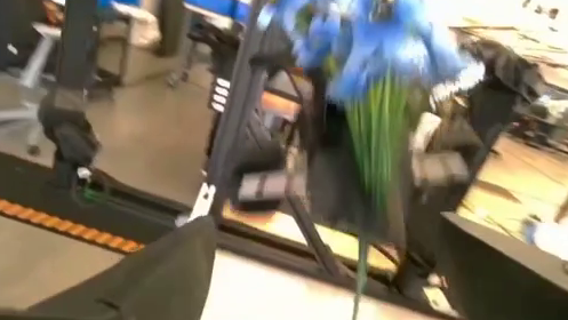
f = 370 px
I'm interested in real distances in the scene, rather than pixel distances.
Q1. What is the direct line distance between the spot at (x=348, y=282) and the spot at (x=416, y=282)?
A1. 4.5 inches

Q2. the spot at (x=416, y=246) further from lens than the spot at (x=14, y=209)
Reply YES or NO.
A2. NO

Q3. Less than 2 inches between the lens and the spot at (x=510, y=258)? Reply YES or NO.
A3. NO

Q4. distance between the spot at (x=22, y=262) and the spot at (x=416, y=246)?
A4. 62.3 inches

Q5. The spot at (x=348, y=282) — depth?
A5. 24.5 inches

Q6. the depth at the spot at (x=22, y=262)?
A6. 58.5 inches

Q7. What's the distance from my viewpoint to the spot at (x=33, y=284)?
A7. 55.3 inches

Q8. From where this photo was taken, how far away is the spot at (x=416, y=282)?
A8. 24.1 inches

